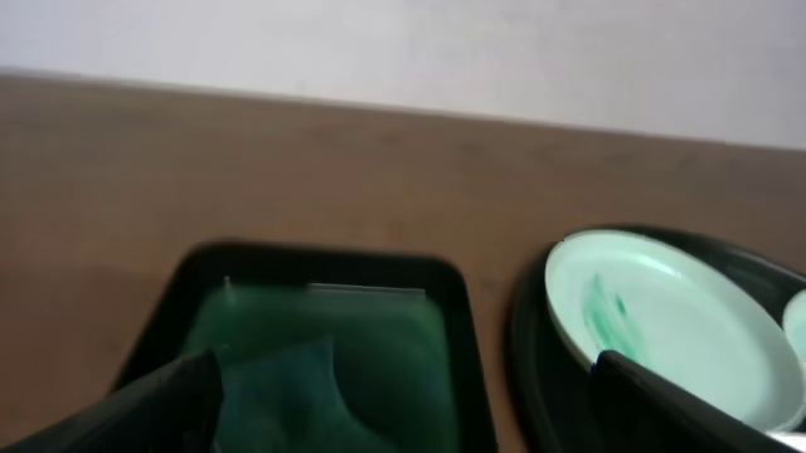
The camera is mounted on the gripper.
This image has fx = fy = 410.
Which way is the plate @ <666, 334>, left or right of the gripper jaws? right
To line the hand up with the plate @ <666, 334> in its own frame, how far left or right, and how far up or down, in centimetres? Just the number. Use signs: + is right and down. 20.1, 13.9
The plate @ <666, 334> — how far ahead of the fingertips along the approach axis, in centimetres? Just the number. 17.4
